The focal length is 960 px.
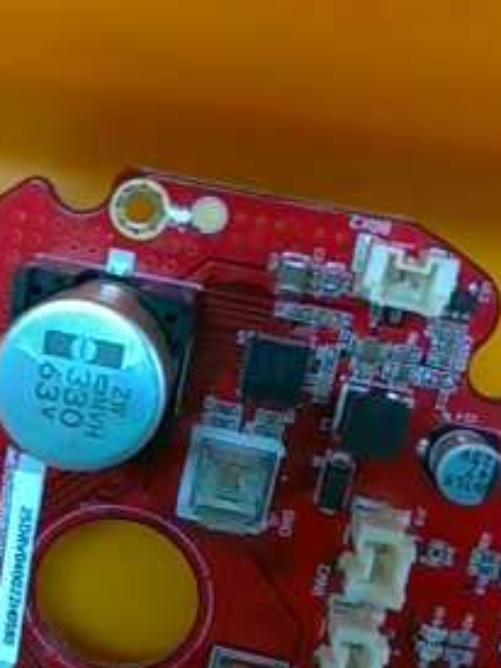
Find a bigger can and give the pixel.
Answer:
[88, 372]

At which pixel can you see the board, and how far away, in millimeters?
[288, 433], 108 millimeters

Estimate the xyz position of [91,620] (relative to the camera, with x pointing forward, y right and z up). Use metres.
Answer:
(0.110, -0.019, -0.034)

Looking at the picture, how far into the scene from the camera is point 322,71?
0.336ft

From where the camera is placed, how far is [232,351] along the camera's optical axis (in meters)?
0.106

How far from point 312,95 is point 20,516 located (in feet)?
0.187

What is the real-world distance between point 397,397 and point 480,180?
26mm

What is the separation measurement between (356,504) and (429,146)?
0.040 m

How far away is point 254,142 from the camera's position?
0.356 ft

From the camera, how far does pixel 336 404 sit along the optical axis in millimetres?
108

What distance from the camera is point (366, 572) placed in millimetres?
107

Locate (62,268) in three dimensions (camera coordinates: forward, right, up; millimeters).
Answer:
(104, -21, 7)

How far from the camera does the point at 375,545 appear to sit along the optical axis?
0.108 meters

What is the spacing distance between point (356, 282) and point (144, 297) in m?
0.023

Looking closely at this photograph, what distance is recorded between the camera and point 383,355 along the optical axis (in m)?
0.108

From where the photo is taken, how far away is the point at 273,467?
0.108 meters
